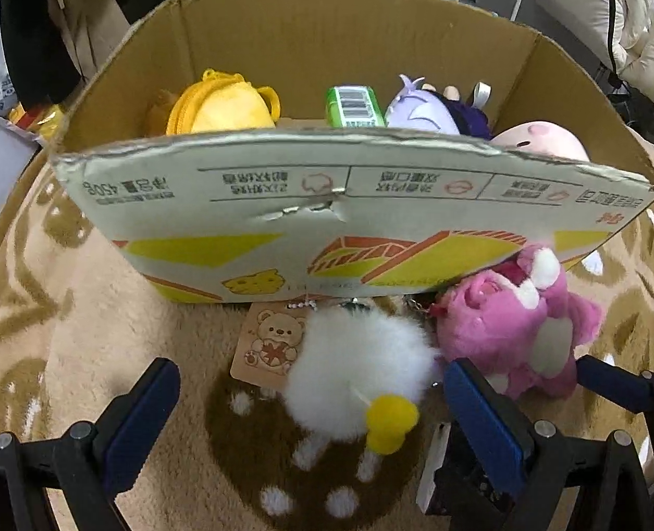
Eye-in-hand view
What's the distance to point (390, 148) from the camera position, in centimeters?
approximately 6.6 centimeters
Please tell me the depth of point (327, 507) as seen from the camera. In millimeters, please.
approximately 123 millimeters
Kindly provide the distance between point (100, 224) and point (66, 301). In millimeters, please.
approximately 134 millimeters
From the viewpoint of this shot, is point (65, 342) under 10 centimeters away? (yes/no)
no
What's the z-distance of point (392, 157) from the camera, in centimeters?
approximately 6.9 centimeters
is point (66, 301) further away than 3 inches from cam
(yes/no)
yes
